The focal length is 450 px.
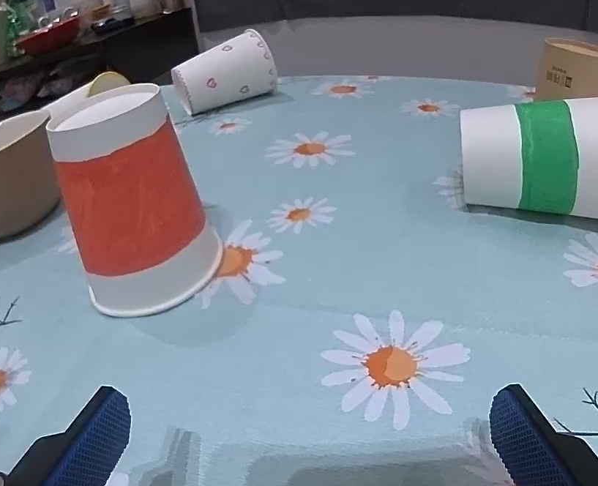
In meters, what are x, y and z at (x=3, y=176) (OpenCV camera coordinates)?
(-0.192, -0.045, 0.246)

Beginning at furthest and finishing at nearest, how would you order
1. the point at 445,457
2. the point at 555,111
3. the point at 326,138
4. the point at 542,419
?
the point at 326,138, the point at 555,111, the point at 445,457, the point at 542,419

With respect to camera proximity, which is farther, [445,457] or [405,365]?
[405,365]

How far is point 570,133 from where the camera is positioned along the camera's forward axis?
0.188m

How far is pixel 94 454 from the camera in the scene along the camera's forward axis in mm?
88

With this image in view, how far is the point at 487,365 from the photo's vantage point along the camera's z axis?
156mm

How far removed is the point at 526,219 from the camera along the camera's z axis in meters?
0.229

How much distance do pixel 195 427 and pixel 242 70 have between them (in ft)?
1.155

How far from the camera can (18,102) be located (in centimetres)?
101.0

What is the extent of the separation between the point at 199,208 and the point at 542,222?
18.3 centimetres

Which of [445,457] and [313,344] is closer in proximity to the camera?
[445,457]

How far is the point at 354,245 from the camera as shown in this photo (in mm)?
226

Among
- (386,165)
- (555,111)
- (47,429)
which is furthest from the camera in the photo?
(386,165)

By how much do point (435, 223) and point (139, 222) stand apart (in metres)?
0.150

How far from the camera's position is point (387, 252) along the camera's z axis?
0.718 feet

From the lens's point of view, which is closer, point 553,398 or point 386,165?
point 553,398

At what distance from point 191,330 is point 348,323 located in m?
0.068

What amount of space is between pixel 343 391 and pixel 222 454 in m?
0.049

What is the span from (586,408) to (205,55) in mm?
420

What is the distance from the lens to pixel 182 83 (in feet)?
1.321

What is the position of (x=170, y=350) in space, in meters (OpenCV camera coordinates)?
(-0.054, 0.045, 0.181)

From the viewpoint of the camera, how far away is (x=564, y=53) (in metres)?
0.226

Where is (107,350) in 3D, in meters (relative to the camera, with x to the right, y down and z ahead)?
(-0.085, 0.047, 0.184)
